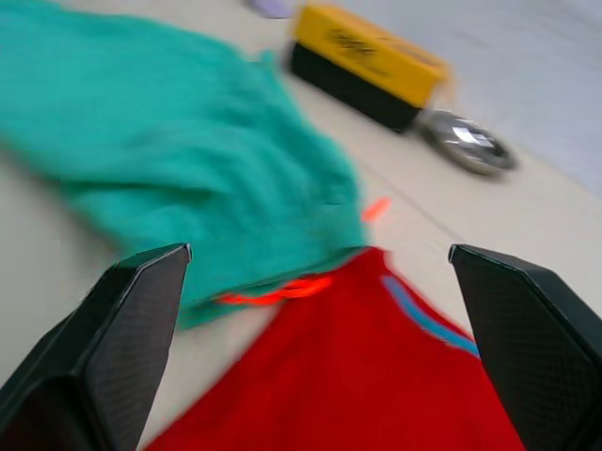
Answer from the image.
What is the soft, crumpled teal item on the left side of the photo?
It is a piece of teal fabric, possibly a garment.
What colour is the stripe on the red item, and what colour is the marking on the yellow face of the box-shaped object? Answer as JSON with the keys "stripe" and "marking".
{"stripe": "blue", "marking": "black"}
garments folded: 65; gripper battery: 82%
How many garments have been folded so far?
65 garments
Which lies at the greater depth: the spot at (x=256, y=172) or the spot at (x=556, y=277)?
The spot at (x=256, y=172)
distance camera the spot at (x=274, y=252)
(in millimetres)
Around 200 millimeters
Need depth of the spot at (x=283, y=291) from the camera. (in millimetres)
Around 216 millimeters
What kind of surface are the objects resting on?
They are resting on a plain, pale, cream-coloured flat surface.
